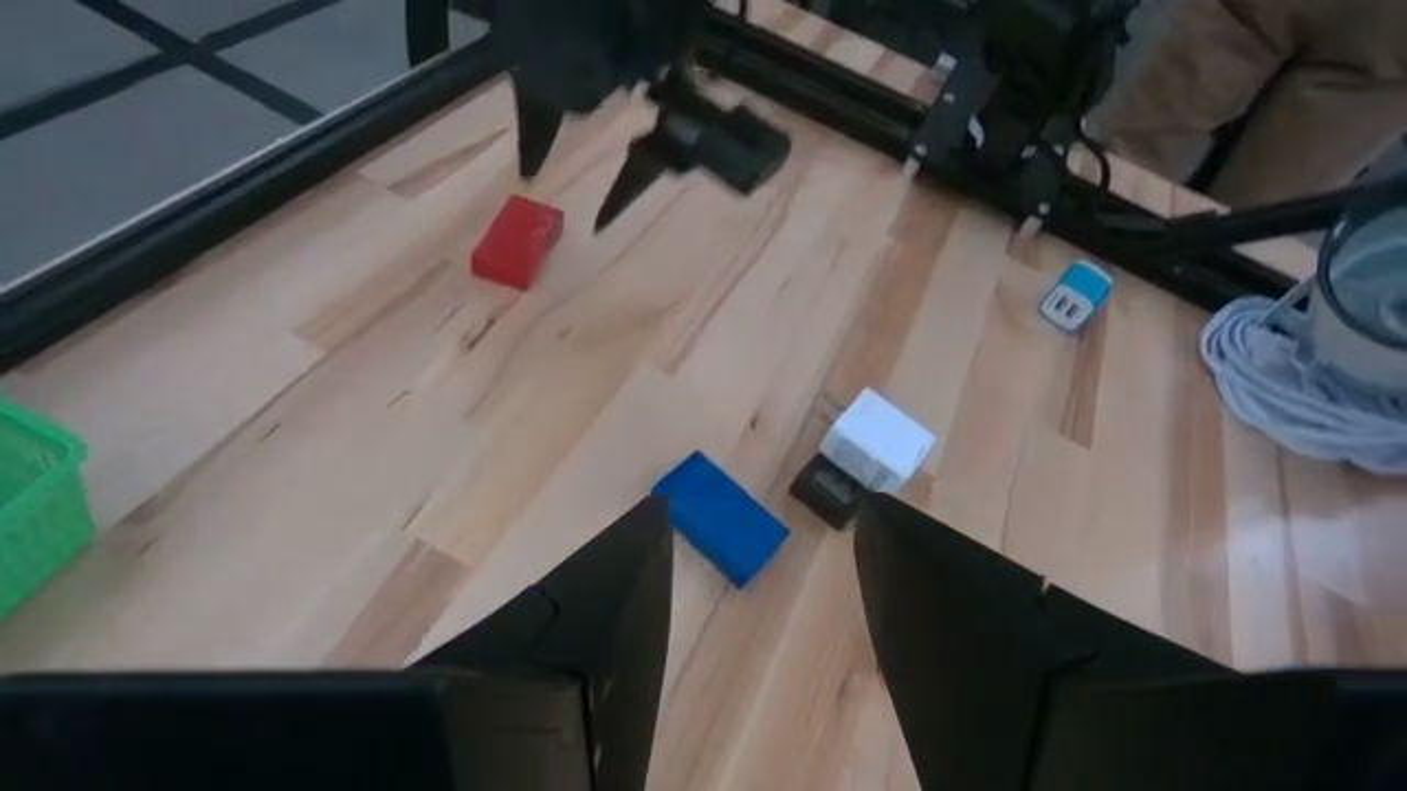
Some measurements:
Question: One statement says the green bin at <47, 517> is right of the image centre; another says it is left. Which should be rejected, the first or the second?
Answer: the first

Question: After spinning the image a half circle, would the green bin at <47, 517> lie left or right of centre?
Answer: right

